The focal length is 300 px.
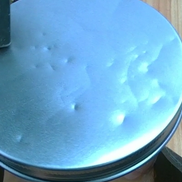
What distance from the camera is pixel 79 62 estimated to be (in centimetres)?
10.4

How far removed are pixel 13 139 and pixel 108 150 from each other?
0.029m

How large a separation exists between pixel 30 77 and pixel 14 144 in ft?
0.082

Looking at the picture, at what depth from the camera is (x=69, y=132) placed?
3.53 inches

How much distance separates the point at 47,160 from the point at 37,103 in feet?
0.065

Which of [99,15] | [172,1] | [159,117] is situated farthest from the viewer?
[172,1]

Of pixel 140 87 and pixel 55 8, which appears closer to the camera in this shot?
pixel 140 87

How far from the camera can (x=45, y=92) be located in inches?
3.87

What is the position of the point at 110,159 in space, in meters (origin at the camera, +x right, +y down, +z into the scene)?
(0.006, 0.020, 0.085)

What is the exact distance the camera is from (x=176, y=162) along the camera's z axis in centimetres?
11.7

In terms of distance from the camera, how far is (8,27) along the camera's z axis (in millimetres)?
104

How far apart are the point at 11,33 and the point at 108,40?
0.037 meters

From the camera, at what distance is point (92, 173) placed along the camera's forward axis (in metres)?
0.089

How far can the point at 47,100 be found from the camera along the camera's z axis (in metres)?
0.096

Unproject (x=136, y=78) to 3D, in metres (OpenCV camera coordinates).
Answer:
(0.015, -0.004, 0.100)

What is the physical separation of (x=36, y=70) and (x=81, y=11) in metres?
0.033

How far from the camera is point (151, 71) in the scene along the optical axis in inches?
3.98

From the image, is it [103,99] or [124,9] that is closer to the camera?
[103,99]

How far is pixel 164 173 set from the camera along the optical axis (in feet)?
0.410

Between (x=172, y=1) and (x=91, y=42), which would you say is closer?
(x=91, y=42)

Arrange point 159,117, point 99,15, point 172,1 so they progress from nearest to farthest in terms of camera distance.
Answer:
point 159,117 → point 99,15 → point 172,1

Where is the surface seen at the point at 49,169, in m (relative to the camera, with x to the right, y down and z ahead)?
(-0.012, 0.023, 0.084)

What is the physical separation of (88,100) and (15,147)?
27 mm
